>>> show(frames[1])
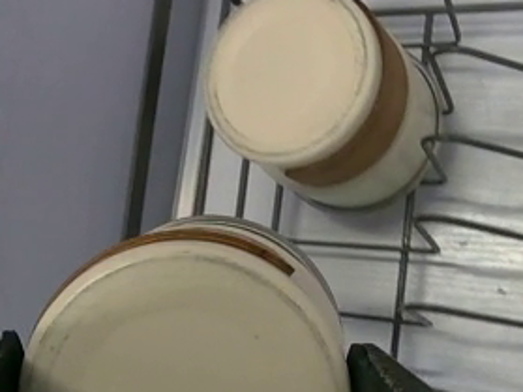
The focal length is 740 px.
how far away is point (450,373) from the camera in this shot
323 mm
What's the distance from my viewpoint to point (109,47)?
370 mm
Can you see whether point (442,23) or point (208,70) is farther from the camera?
point (442,23)
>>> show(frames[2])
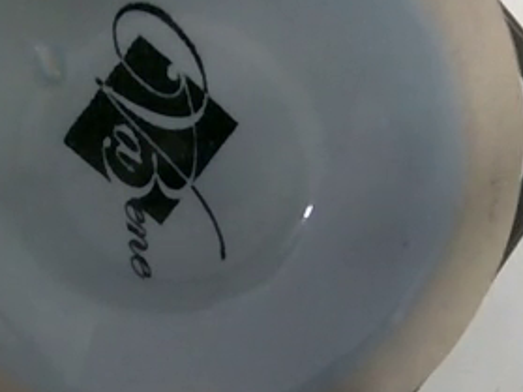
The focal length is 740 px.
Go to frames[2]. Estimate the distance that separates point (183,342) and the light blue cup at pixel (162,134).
21 mm
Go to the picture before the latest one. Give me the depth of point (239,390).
126 mm
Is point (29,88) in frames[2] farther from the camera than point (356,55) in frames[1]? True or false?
false
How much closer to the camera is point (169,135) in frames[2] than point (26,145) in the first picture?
247 mm
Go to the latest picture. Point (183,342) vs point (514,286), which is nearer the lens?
point (183,342)
